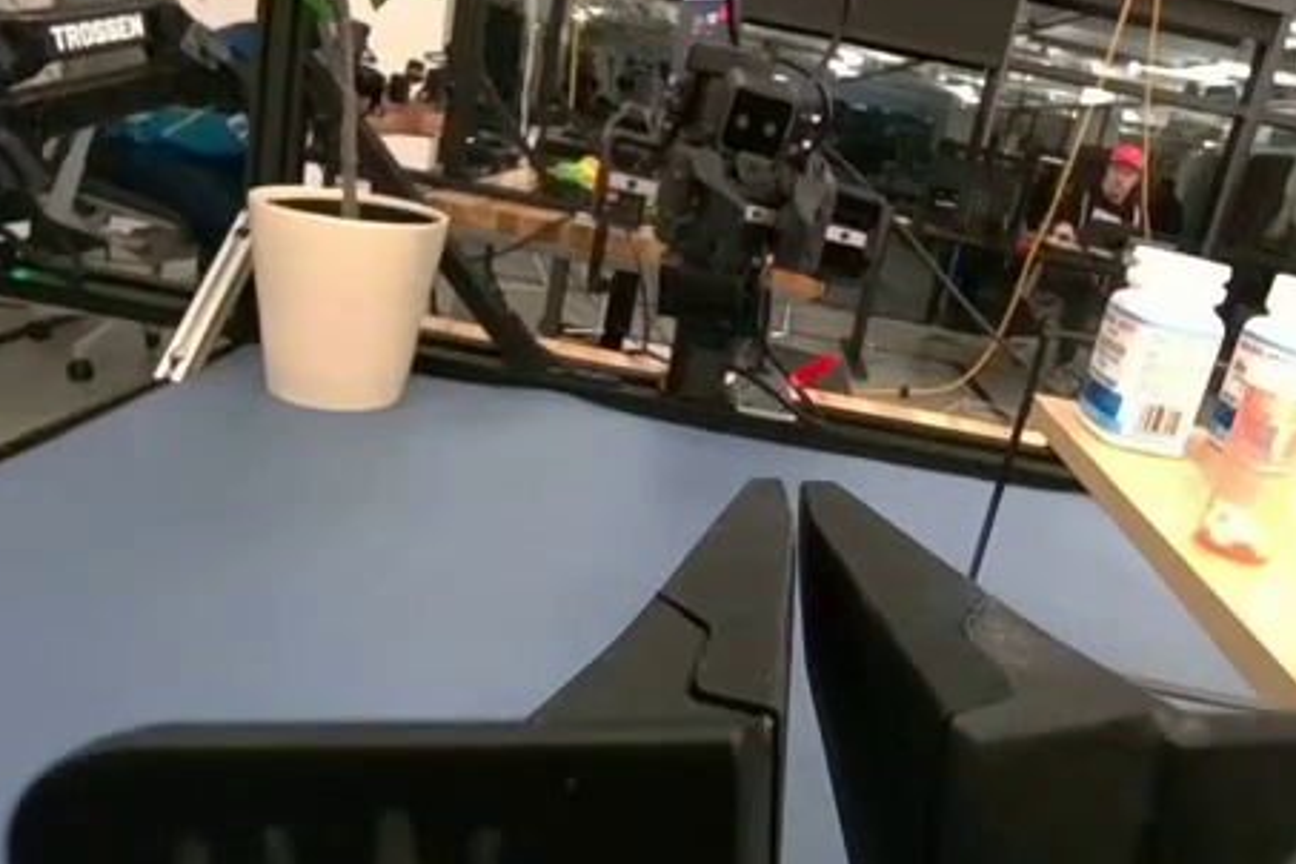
In a 1x2 grid whose cells are indexed by increasing x, which cell contains the bottle at (1160,330), column 1 or column 0?

column 1

In normalised coordinates running from -1 at the left edge to +1 at the right edge, is the bottle at (1160,330)'s horizontal coordinate negative or positive?

positive

